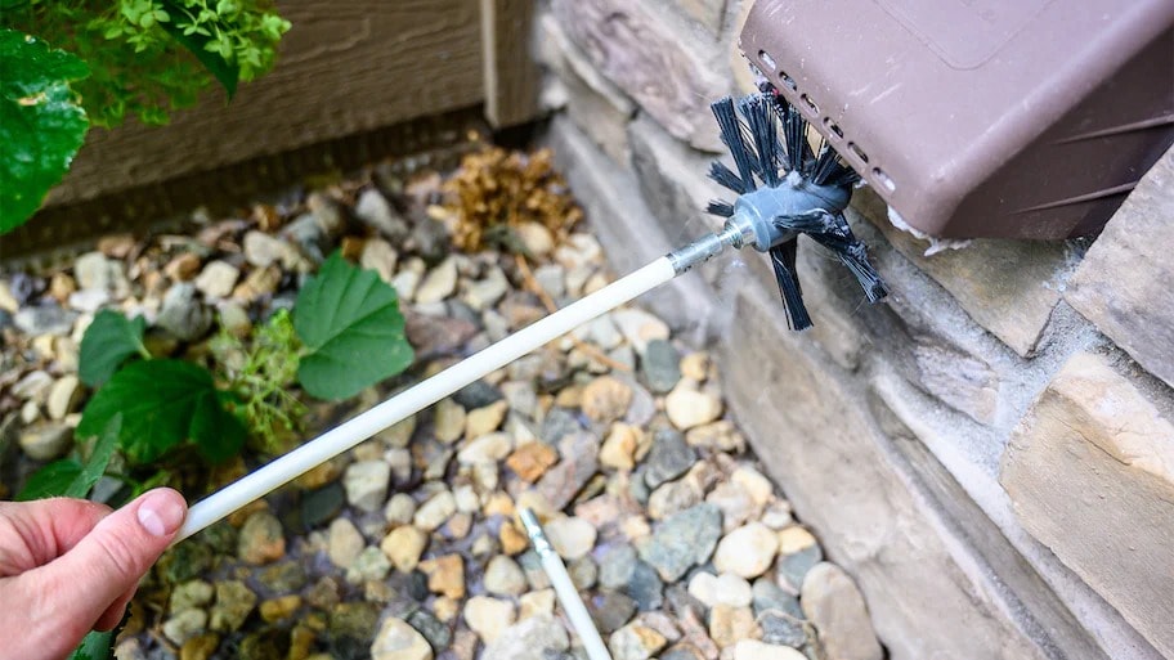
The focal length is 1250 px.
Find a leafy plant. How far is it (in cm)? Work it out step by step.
Location: (250, 389)
Endpoints: (22, 493), (400, 315)
Size in the image = √((400 − 22)² + (493 − 315)²) = 418 px
Physical size ≈ 28.2 cm
Distance = focal length × physical size ÷ size in the image = 1250 × 28.2 ÷ 418 = 84.3 cm
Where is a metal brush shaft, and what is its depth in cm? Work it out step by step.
Location: (707, 247)
Endpoints: (671, 263), (748, 229)
Size in the image = √((748 − 671)² + (263 − 229)²) = 84 px
Physical size ≈ 4.6 cm
Distance = focal length × physical size ÷ size in the image = 1250 × 4.6 ÷ 84 = 68.5 cm
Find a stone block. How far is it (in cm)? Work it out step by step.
Location: (900, 326)
Endpoints: (748, 254), (1013, 421)
Size in the image = √((1013 − 748)² + (421 − 254)²) = 313 px
Physical size ≈ 17.5 cm
Distance = focal length × physical size ÷ size in the image = 1250 × 17.5 ÷ 313 = 69.9 cm
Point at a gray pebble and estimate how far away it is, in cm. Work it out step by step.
Location: (682, 540)
Endpoints: (653, 565), (720, 511)
Size in the image = √((720 − 653)² + (565 − 511)²) = 86 px
Physical size ≈ 5.7 cm
Distance = focal length × physical size ÷ size in the image = 1250 × 5.7 ÷ 86 = 82.8 cm
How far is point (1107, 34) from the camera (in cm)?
51.9
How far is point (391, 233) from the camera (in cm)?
100.3
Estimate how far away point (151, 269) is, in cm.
96.0
